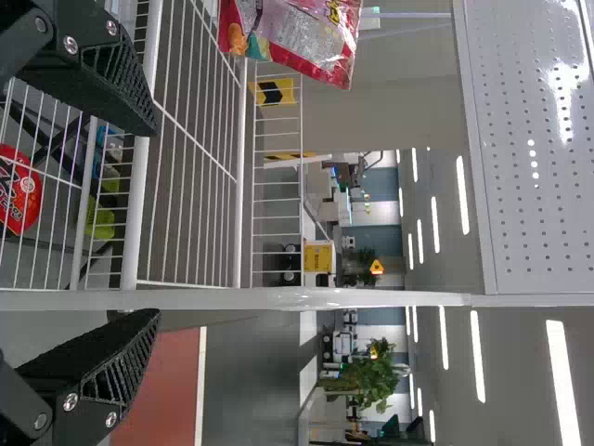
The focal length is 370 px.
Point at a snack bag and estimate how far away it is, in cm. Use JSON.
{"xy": [308, 36], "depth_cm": 52.7}
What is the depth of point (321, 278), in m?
4.796
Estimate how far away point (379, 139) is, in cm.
225.4
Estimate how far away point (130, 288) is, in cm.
28.6
